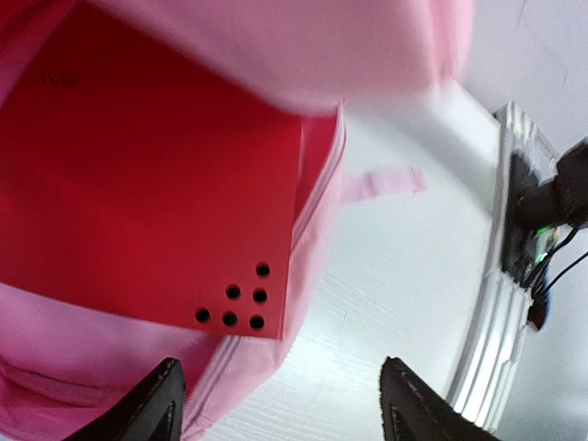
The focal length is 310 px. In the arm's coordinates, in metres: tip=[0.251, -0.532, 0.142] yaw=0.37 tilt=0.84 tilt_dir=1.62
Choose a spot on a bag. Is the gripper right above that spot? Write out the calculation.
Bag: at (43, 381)
Where the gripper would land: (237, 349)
Error right in the image ≈ -0.133 m
Error up in the image ≈ -0.041 m
Image right, in the arm's axes = (cos(yaw), sin(yaw)) = (cos(0.37), sin(0.37)) = (0.932, 0.362)
Image up, in the arm's axes = (-sin(yaw), cos(yaw)) = (-0.362, 0.932)
Move = error right × image right + error up × image up = -0.133 × (0.932, 0.362) + (-0.041) × (-0.362, 0.932) = (-0.109, -0.086) m
Target = tip + move = (0.251, -0.532) + (-0.109, -0.086) = (0.142, -0.618) m
Length of the move = √((-0.109)² + (-0.086)²) = 0.139 m
Lined up (within 0.02 m)? 0.139 ≥ 0.02, so no
